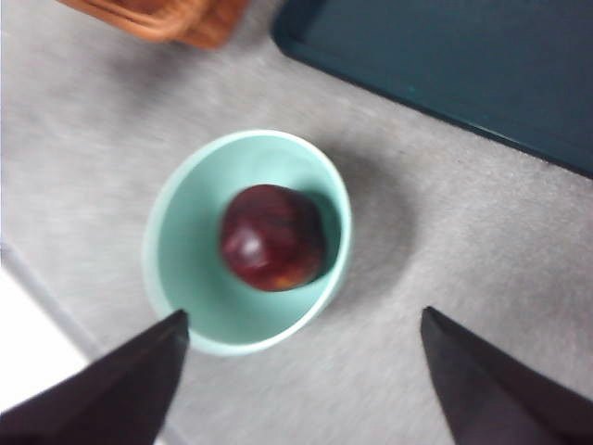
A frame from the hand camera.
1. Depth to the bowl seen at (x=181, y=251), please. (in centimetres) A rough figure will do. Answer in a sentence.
The estimated depth of the bowl seen at (x=181, y=251) from the camera is 25 centimetres.
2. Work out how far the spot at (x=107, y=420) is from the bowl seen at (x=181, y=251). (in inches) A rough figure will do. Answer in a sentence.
A straight line from the spot at (x=107, y=420) to the bowl seen at (x=181, y=251) would be 7 inches long.
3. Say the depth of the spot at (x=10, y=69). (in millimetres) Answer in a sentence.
From the viewpoint of this photo, the spot at (x=10, y=69) is 444 millimetres away.
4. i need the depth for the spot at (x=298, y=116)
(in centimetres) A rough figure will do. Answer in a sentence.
Measured from the camera, the spot at (x=298, y=116) is 29 centimetres away.
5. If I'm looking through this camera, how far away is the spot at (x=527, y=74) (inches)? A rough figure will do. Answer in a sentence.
The spot at (x=527, y=74) is at a depth of 9 inches.
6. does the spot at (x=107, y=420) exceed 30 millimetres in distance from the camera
yes
